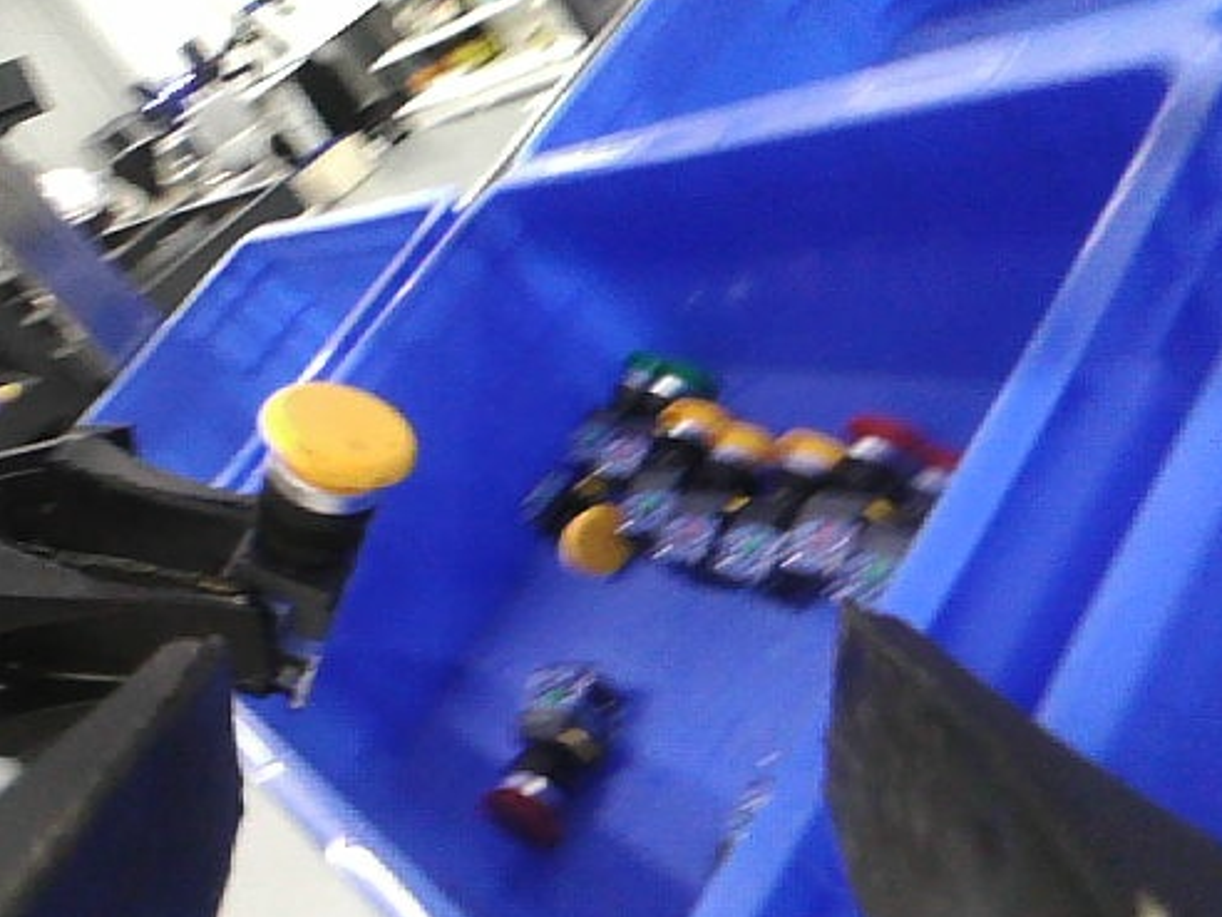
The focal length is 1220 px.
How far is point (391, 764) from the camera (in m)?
0.66
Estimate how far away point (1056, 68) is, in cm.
38.7
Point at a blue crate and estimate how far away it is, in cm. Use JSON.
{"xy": [301, 287], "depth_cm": 106.1}
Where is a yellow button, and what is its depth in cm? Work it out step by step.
Pixel: (341, 436)
Endpoints: (264, 438), (416, 438)
Size in pixels = 416 - 264 = 152 px
True size ~ 3.7 cm
Distance from the camera = focal length * true size / size in pixels = 1220 * 3.7 / 152 = 29.7 cm
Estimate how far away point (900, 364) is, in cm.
57.5
